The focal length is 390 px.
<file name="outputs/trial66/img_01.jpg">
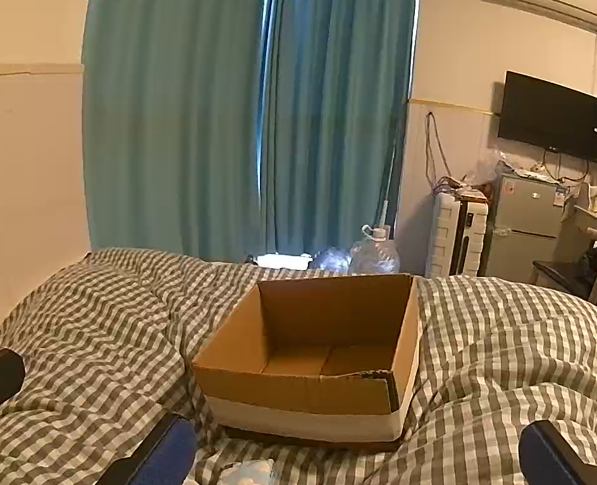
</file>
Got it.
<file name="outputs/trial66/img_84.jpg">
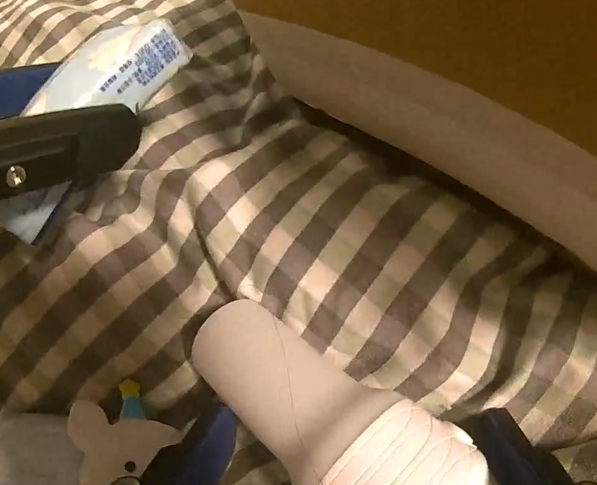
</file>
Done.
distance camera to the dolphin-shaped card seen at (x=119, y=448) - 0.1 meters
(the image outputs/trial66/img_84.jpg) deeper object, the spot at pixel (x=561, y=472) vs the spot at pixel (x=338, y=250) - the spot at pixel (x=338, y=250)
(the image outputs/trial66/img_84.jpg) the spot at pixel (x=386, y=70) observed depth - 0.1 meters
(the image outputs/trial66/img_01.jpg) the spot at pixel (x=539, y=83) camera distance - 1.6 meters
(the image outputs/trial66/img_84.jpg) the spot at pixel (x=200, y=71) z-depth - 0.2 meters
